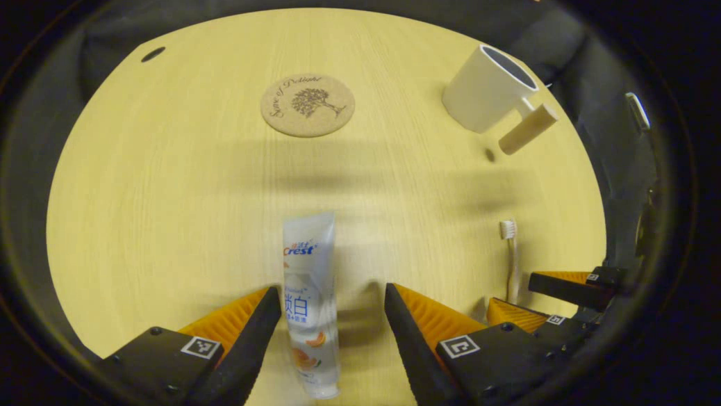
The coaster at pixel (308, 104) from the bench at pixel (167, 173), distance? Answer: 0.163 m.
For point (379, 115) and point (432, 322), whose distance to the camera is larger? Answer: Point (379, 115).
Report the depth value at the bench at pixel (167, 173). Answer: 0.151 m.
